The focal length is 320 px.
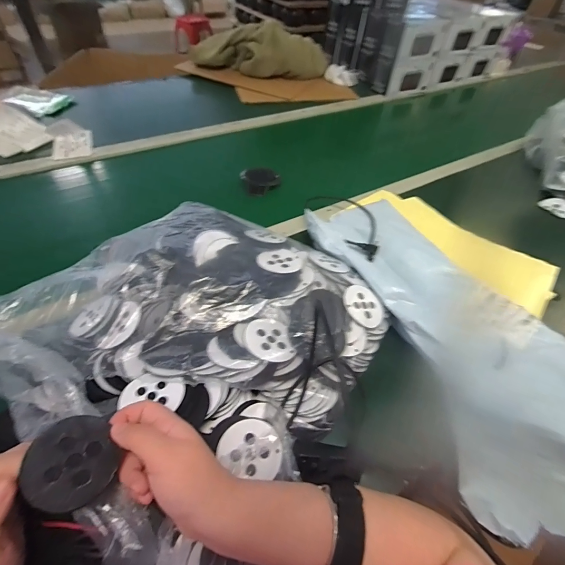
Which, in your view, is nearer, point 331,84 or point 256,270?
point 256,270

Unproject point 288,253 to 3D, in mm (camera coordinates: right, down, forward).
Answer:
(8, -41, 460)

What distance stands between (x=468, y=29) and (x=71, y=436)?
1.533 m

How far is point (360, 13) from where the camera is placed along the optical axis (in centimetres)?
110.5

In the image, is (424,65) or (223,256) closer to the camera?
(223,256)

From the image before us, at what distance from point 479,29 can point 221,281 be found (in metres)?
1.391

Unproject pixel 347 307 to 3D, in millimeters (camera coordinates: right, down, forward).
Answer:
(83, 31, 410)

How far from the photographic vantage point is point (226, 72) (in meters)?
1.119

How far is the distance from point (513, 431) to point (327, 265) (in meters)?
0.298

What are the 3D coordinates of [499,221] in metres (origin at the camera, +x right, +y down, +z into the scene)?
(0.635, -0.178, 0.935)

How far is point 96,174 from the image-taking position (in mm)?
796

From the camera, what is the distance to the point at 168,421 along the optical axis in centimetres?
26.5

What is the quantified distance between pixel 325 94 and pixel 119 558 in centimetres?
117.8

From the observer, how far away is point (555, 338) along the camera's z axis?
15.98 inches

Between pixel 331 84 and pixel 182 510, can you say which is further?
pixel 331 84

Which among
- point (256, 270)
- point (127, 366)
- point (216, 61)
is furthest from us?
point (216, 61)

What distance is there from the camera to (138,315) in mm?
373

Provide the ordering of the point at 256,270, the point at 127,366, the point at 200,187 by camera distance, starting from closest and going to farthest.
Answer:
the point at 127,366 < the point at 256,270 < the point at 200,187

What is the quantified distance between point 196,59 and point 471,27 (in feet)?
3.165

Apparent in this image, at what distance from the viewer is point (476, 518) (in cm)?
37.4

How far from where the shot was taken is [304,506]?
25.2 centimetres

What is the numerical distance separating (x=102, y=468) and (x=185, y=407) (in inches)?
3.23

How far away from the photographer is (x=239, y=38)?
1.073 metres
